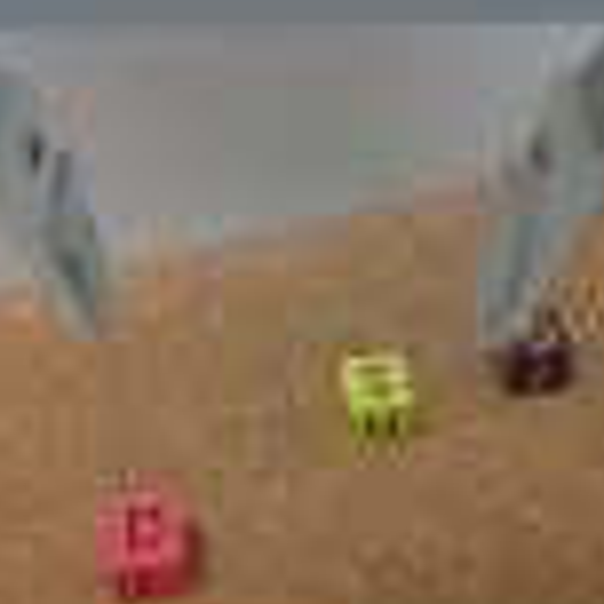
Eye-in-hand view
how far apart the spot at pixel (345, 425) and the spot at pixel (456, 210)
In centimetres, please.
Roughly 20.9 centimetres.

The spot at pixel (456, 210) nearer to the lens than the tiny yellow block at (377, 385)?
No.

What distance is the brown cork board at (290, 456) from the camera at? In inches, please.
Roughly 18.0 inches.

